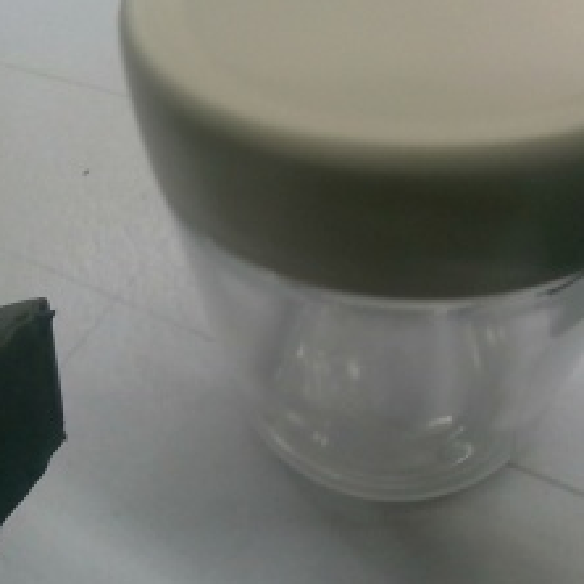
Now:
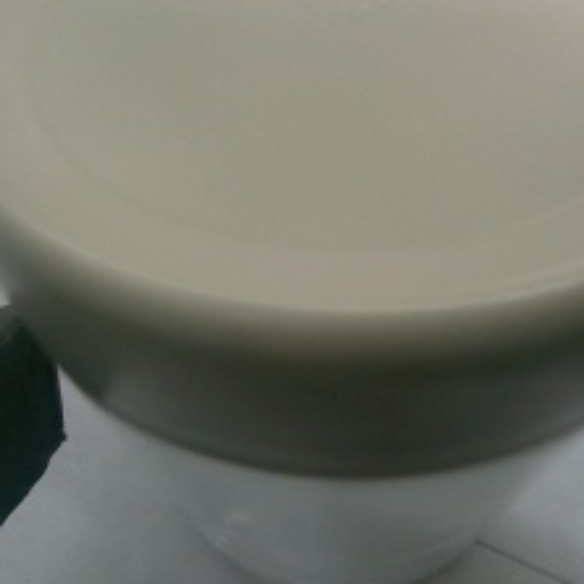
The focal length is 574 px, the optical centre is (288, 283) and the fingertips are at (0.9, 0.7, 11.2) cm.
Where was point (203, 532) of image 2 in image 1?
[262, 435]
